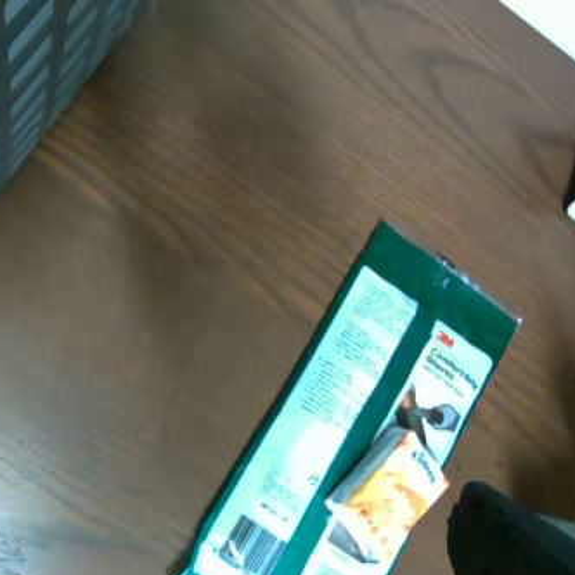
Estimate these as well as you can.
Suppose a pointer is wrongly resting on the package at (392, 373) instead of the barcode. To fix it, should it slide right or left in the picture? Left
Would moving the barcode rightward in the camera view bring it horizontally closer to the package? Yes
